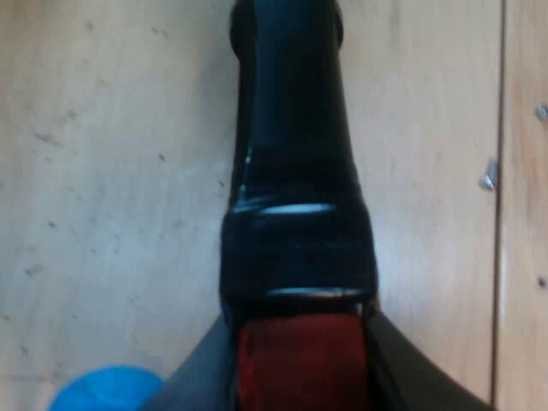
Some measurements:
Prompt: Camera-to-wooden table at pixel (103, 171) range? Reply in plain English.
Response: As far as I can tell, the wooden table at pixel (103, 171) is 210 mm from the camera.

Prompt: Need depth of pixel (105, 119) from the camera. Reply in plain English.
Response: The estimated depth of pixel (105, 119) from the camera is 215 mm.

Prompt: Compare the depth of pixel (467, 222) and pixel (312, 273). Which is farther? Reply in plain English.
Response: For pixel (467, 222) versus pixel (312, 273), the deeper object is pixel (467, 222).

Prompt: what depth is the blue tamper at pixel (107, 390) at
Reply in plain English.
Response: The camera depth at the blue tamper at pixel (107, 390) is 176 mm.

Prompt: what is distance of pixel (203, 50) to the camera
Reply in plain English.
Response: Pixel (203, 50) is at a depth of 221 mm.

